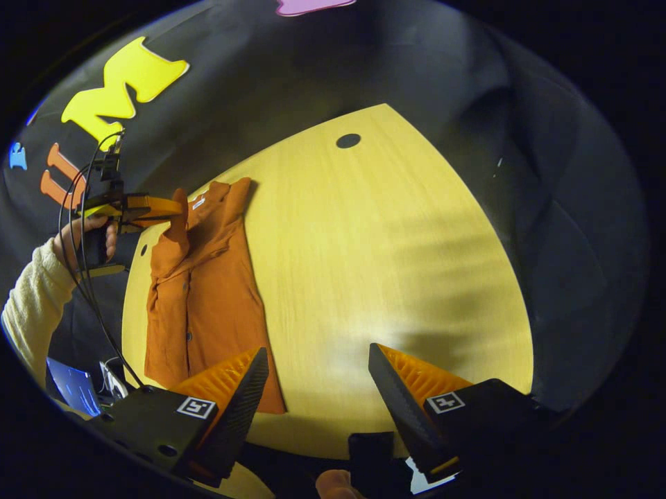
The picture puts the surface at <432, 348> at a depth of 19.9 cm.
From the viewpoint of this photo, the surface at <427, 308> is 22.3 cm away.
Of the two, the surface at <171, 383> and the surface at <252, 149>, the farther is the surface at <252, 149>.
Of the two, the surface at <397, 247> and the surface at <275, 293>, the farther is the surface at <275, 293>.
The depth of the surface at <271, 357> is 26.3 cm.
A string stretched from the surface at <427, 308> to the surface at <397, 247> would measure 9.3 cm.
